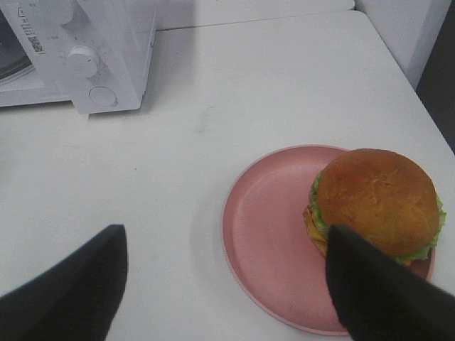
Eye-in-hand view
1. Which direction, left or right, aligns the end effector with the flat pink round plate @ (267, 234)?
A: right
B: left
A
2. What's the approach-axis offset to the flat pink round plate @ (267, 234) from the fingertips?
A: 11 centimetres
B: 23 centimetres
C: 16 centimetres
B
